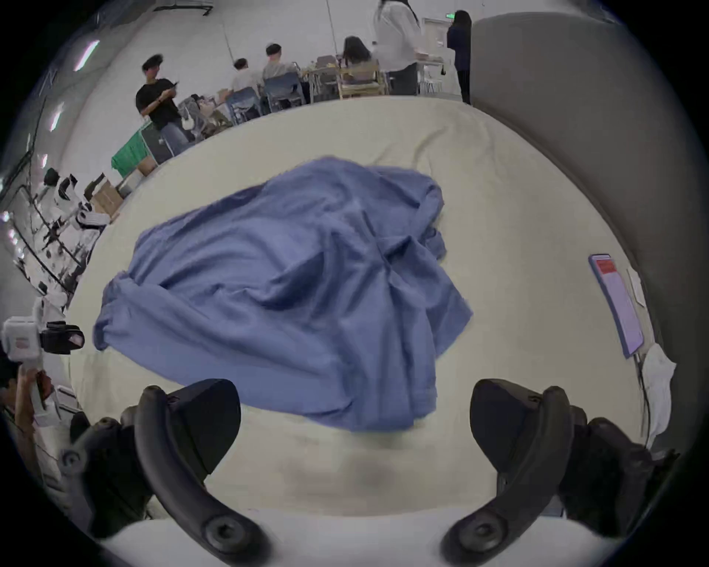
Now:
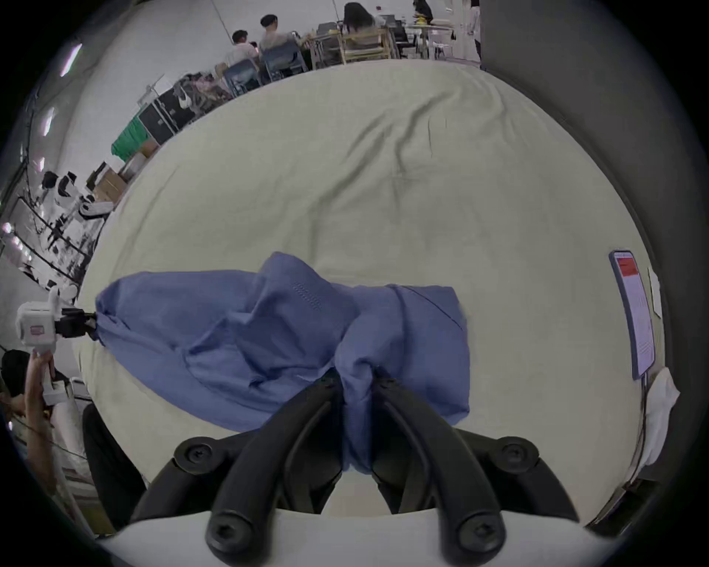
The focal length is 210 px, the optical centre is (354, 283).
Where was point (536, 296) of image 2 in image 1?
[529, 290]
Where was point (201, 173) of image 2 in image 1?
[217, 192]
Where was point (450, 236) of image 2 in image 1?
[457, 248]
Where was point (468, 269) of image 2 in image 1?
[474, 272]
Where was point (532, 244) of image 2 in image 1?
[521, 252]
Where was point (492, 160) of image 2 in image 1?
[484, 188]
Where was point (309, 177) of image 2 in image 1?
hidden
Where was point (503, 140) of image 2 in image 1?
[492, 171]
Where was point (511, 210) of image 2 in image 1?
[502, 227]
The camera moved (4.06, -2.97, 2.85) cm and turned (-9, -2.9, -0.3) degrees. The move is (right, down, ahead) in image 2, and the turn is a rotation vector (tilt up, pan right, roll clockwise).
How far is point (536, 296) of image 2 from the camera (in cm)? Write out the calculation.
Match in image 1: (529, 290)
Lens distortion: too large to triangulate
Estimated depth ≈ 13.9 cm
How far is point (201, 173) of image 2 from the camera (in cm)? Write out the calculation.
Match in image 1: (217, 192)
Lens distortion: too large to triangulate
Estimated depth ≈ 34.0 cm
